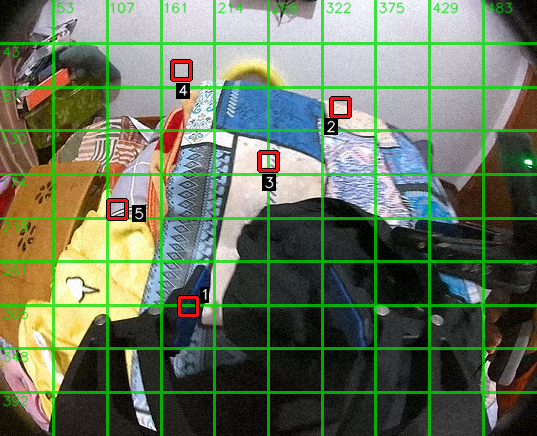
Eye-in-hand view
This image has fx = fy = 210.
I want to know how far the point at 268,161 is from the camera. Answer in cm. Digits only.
29.5

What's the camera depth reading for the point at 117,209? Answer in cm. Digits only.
24.4

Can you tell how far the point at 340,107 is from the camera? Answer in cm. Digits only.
47.0

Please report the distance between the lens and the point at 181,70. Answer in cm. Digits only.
85.4

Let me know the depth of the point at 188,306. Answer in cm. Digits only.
7.7

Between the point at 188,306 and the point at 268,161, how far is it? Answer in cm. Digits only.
25.1

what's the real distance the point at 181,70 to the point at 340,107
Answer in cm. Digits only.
93.5

